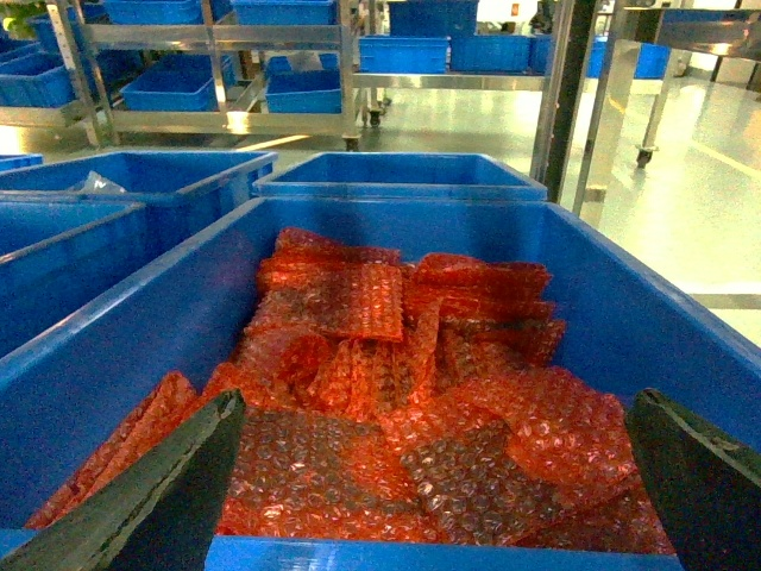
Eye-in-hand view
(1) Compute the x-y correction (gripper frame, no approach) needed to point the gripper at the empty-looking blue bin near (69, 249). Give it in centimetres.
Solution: left by 29.6 and down by 10.4
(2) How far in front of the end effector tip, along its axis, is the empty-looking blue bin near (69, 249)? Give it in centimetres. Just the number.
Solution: 30.2
